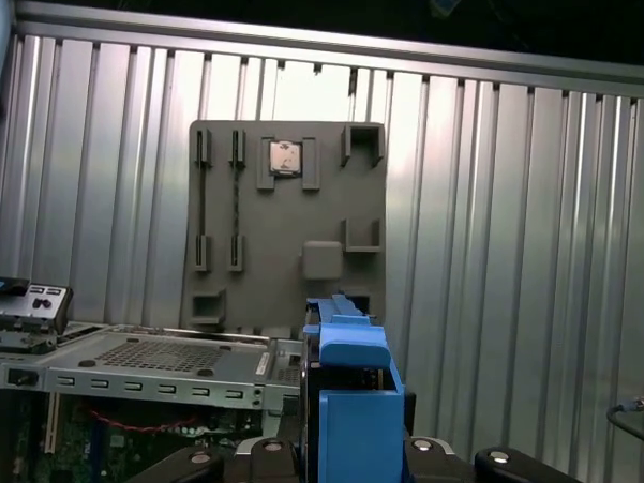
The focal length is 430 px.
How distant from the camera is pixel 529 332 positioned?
0.466 metres

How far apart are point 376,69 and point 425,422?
39.1 cm

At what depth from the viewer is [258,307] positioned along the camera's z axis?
0.441 metres

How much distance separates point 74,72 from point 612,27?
62.29 inches

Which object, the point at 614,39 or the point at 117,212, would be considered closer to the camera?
the point at 117,212

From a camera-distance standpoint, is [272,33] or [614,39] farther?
[614,39]

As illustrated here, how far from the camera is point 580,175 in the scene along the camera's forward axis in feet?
1.571

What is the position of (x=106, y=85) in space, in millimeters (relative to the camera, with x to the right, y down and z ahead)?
(-232, -168, 453)

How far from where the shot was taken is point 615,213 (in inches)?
18.85

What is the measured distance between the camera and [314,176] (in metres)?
0.444

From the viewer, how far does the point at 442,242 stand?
46.6cm

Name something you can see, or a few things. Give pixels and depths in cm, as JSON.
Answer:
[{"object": "disk", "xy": [354, 420], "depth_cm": 10.5}]

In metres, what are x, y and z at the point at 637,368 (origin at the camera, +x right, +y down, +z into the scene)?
(0.352, 0.142, 0.470)

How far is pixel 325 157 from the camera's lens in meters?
0.452

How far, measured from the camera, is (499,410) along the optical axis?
1.509 ft

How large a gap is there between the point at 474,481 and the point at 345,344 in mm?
46

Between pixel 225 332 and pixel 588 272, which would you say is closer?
pixel 225 332

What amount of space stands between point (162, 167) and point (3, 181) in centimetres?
16.8
